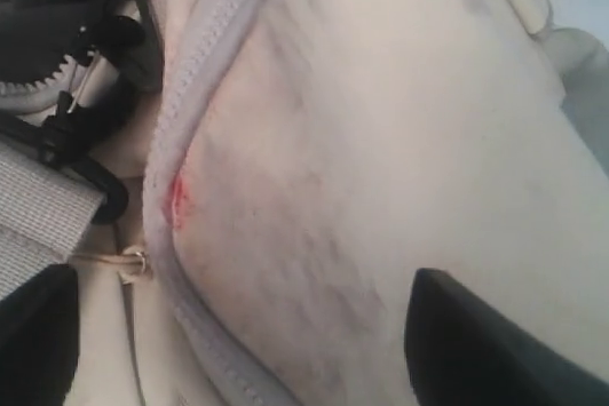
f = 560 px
Distance from the fingertips to the grey strap @ (5, 216): 3.1 inches.
